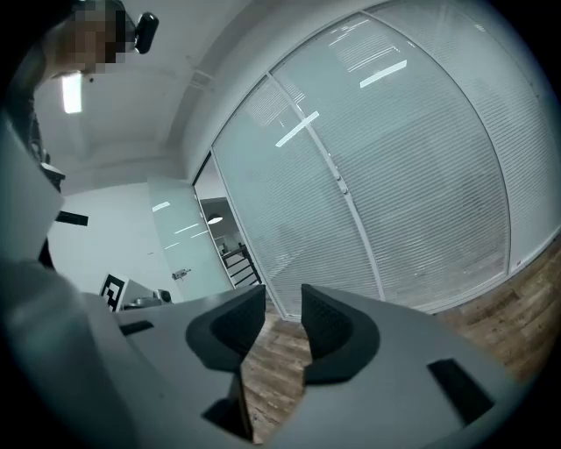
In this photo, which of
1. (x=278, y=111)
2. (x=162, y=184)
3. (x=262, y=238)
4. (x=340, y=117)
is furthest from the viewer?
(x=162, y=184)

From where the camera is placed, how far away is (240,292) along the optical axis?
87mm

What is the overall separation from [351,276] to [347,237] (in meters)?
0.355

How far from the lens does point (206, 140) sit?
1787mm

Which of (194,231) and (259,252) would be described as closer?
(259,252)

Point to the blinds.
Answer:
(412,203)

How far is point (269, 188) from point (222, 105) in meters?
1.555

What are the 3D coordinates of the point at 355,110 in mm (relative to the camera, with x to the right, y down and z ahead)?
(544, -818, 723)

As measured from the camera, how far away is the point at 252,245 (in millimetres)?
1634

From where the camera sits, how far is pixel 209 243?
231.9 cm

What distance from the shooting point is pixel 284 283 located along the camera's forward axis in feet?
4.775

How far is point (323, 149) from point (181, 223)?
2.455m

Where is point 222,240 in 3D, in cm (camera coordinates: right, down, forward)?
(-156.9, 48.6, 333.3)

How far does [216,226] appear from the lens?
3308mm

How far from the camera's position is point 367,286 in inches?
36.73

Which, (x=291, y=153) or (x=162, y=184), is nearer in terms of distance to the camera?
(x=291, y=153)

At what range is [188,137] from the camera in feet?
7.045

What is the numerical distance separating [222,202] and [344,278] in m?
3.388
